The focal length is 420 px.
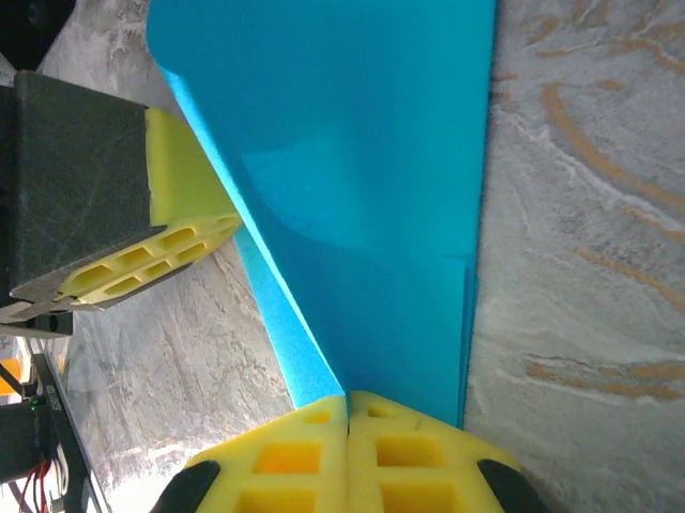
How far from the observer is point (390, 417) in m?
0.079

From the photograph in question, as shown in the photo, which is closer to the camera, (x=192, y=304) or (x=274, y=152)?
(x=274, y=152)

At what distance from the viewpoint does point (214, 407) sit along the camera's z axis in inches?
6.26

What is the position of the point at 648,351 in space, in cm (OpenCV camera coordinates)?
(4.6, 1.4, 6.2)

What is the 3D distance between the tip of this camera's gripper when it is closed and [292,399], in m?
0.033

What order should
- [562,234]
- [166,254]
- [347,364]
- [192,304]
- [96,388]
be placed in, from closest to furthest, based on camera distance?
[562,234], [347,364], [166,254], [192,304], [96,388]

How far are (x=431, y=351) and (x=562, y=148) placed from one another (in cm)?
4.5

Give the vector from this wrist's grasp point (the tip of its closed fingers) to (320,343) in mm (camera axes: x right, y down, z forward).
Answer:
(-6, -16, 2)

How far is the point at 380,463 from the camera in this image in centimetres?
7.1

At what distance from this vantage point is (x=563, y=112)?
7.2 centimetres

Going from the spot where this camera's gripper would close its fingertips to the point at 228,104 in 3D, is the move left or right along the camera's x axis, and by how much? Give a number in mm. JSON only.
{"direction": "left", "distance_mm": 27}

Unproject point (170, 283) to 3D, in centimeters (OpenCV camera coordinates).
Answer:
(-8.1, 1.3, 19.5)

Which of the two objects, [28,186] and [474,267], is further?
[28,186]

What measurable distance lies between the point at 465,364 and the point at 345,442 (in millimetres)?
29

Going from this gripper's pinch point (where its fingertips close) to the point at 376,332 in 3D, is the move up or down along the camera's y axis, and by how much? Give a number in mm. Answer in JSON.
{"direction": "up", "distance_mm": 19}

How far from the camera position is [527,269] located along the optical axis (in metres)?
0.076

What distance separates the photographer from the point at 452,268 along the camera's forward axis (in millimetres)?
84

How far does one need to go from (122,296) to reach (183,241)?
36 mm

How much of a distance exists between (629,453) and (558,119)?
0.055 m

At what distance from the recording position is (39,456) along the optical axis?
34.2 centimetres

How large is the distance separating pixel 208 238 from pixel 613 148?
11.3cm

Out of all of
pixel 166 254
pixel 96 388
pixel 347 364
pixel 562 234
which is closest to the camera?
pixel 562 234

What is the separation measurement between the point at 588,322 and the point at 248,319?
4.14 inches

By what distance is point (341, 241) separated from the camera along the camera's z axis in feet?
0.303

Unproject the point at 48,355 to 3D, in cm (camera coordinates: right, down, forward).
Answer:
(-29.4, 9.8, 41.2)

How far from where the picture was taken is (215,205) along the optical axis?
0.122m

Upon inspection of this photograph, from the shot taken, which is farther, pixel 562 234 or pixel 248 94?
pixel 248 94
